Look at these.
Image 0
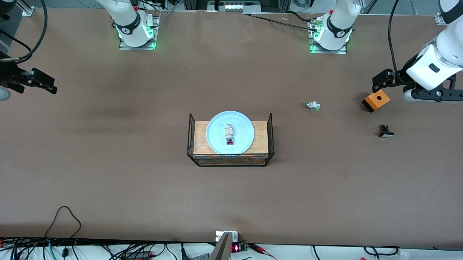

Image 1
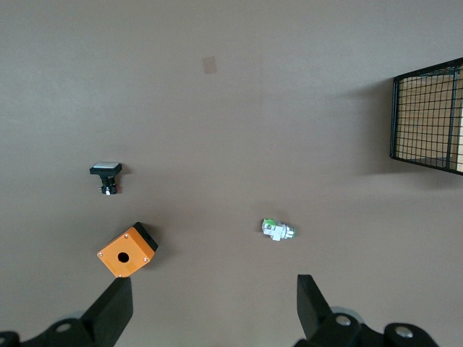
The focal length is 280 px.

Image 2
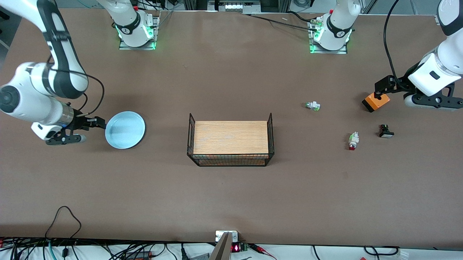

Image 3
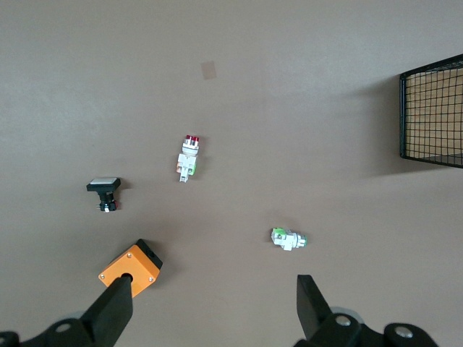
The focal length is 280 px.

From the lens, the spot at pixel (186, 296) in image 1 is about 24.5 in away.
